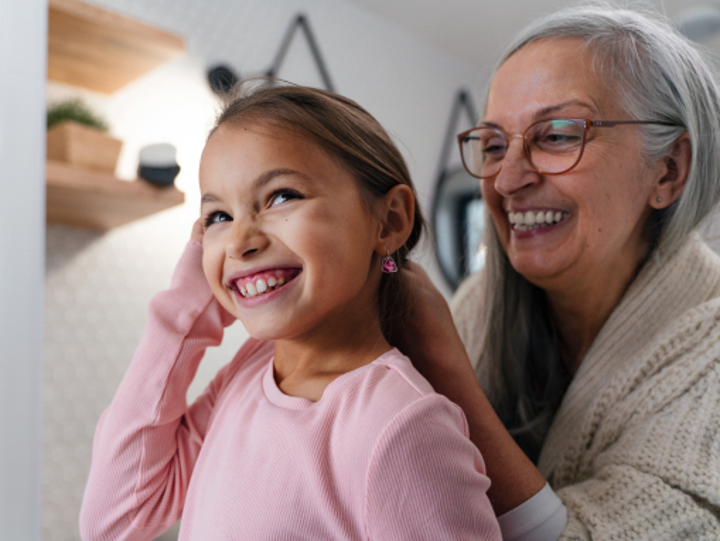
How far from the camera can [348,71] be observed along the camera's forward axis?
76 cm

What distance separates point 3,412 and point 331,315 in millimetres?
280

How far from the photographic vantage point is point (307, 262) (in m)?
0.44

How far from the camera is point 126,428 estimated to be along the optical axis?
1.75 feet

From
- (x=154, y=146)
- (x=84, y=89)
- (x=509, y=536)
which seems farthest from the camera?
(x=84, y=89)

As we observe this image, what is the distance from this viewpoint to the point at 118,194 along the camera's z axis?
2.40 ft

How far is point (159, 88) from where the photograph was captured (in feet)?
2.52

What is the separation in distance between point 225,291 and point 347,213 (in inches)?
4.8

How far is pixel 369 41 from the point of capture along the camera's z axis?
758 mm

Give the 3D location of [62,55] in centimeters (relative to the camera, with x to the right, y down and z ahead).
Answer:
(-43, -31, 83)

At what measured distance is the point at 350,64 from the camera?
766mm

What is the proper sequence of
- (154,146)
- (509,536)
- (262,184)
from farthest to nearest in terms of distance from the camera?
(154,146), (509,536), (262,184)

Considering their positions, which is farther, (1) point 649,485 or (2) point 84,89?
(2) point 84,89

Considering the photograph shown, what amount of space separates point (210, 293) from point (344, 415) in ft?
0.65

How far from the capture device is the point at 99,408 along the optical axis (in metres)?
0.75

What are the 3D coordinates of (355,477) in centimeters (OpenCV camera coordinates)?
(0, 15, 40)

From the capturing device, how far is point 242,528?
0.43 metres

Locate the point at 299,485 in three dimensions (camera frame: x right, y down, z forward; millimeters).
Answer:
(-45, 158, 423)

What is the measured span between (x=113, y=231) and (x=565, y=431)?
24.3 inches

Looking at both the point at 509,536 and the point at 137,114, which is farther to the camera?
the point at 137,114

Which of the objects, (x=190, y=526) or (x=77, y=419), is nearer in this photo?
(x=190, y=526)

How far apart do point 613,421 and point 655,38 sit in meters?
0.45

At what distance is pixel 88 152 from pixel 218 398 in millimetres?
431
